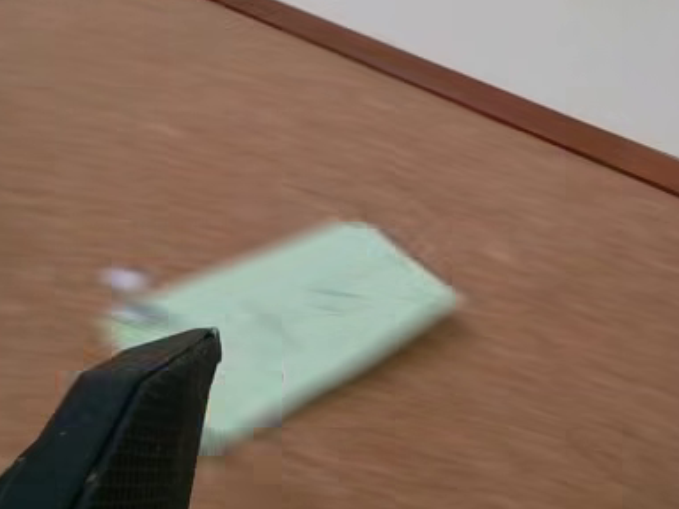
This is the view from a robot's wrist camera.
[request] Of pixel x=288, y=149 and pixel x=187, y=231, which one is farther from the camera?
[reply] Probably pixel x=288, y=149.
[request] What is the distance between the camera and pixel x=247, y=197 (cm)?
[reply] The camera is 21.7 cm from pixel x=247, y=197.
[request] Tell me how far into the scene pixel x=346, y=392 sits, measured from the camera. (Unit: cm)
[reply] It's roughly 16.2 cm from the lens.
